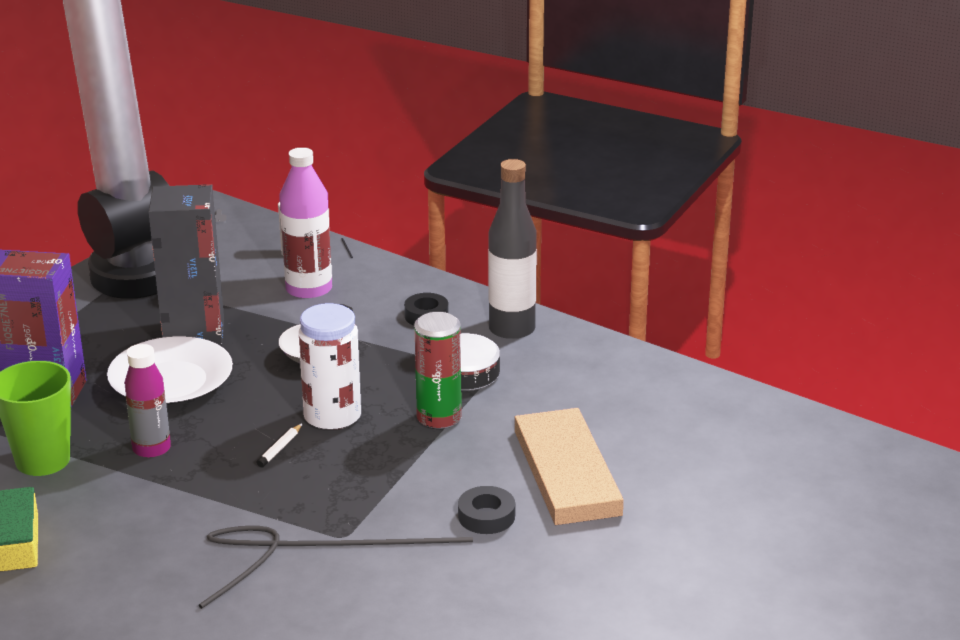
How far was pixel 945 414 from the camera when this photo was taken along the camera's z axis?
10.623 feet

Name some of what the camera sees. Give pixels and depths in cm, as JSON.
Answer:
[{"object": "pencil", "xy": [278, 446], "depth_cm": 207.4}, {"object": "cup", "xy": [36, 415], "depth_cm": 198.9}]

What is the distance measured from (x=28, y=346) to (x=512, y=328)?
1.957 feet

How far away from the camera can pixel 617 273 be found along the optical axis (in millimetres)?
3686

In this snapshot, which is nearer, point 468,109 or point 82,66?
point 82,66

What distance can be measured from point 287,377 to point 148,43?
2.741m

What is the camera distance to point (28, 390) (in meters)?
2.059

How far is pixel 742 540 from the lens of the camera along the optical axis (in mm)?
1936

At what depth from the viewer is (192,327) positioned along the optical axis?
226.2cm

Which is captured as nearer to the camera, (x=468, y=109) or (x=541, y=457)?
(x=541, y=457)

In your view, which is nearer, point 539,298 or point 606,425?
point 606,425

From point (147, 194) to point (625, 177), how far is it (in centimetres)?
96.0

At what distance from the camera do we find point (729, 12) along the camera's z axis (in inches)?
120.72

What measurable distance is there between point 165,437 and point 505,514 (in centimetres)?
41.6

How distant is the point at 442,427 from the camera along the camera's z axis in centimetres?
211.4

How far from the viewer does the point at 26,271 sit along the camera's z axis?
2083 millimetres

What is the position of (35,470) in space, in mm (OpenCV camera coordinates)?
(-502, 170, 2037)

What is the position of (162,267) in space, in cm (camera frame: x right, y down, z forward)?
(-39.0, -6.5, 221.5)
